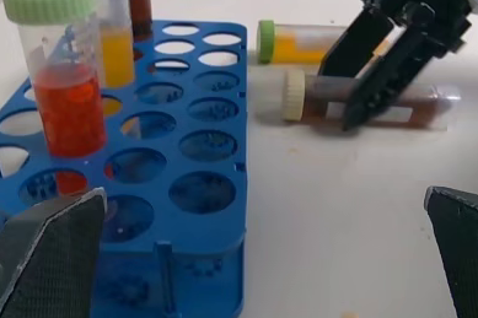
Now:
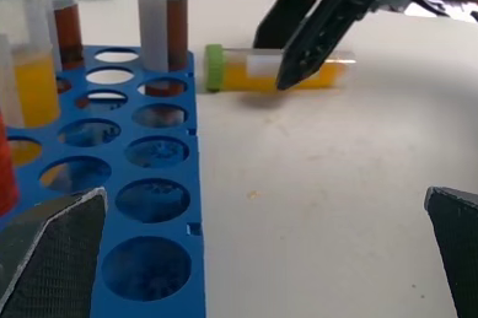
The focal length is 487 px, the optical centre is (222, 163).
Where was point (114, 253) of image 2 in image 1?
[178, 181]
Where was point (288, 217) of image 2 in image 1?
[321, 170]
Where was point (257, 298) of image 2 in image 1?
[289, 230]
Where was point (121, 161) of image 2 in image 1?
[183, 116]
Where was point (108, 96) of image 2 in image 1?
[173, 64]
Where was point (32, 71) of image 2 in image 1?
[115, 42]
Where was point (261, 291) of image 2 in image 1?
[292, 225]
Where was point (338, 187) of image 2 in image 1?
[368, 147]
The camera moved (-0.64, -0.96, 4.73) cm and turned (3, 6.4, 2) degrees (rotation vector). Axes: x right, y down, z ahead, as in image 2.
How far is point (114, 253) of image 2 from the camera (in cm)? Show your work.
In image 1: (178, 181)
Lens distortion: small
With the camera's turn undone = (178, 181) rotated by (-3, -6.4, -2) degrees = (123, 210)
Disparity in y = 210 - 253 = -43 px
Pixels from centre = 210 - 163 = 47 px
Depth = (focal length · move down - pixels from centre · move ahead) / disparity = (487 · (-0.96) - 47 · 4.73) / (-43) = (-467.52 - 222.31) / (-43) = -689.83 / (-43) = 16.0 cm
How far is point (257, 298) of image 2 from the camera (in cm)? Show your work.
In image 1: (289, 230)
Lens distortion: small
With the camera's turn undone = (289, 230) rotated by (-3, -6.4, -2) degrees = (237, 254)
Disparity in y = 254 - 298 = -44 px
Pixels from centre = 254 - 163 = 91 px
Depth = (focal length · move down - pixels from centre · move ahead) / disparity = (487 · (-0.96) - 91 · 4.73) / (-44) = (-467.52 - 430.43) / (-44) = -897.95 / (-44) = 20.4 cm
